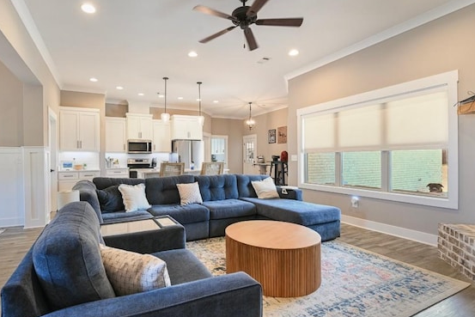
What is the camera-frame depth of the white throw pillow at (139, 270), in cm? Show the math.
Opposite edges: (104, 269), (167, 269)
Physical size across the line of sight ≈ 26.2 cm
Size in the image = 167 − 104 = 63 px
Focal length ≈ 250 px
Distance from the camera = focal length × physical size ÷ size in the image = 250 × 26.2 ÷ 63 = 104.0 cm
